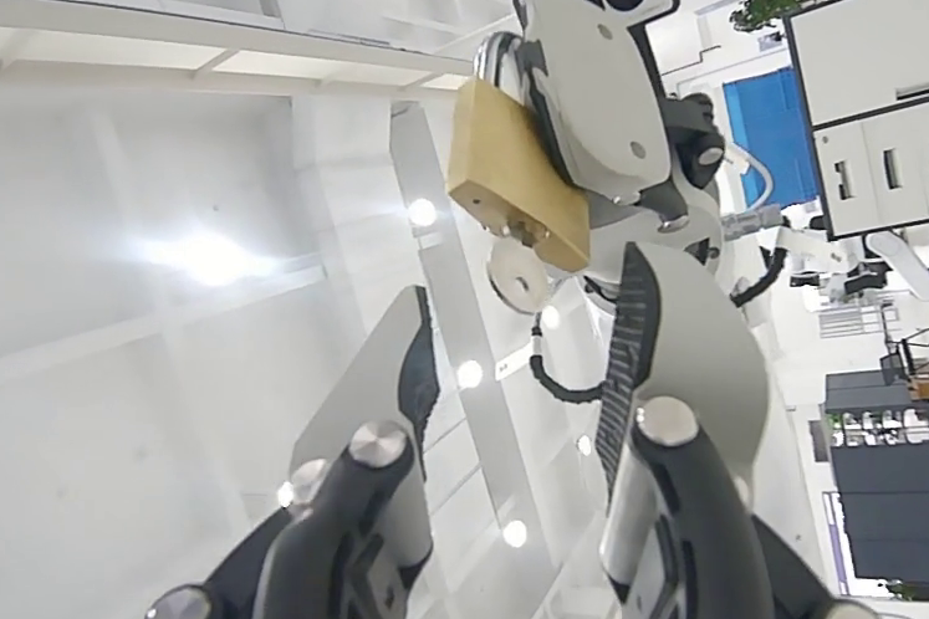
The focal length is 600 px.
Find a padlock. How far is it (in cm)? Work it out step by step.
Pixel: (514, 173)
Endpoints: (455, 104), (567, 270)
Apparent span = sqrt((567 - 455)**2 + (270 - 104)**2) = 200 px
Physical span ~ 4.8 cm
Distance from the camera = focal length * physical span / apparent span = 600 * 4.8 / 200 = 14.4 cm
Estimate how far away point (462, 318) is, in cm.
486.3
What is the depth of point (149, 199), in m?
3.399
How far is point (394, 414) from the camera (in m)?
0.093
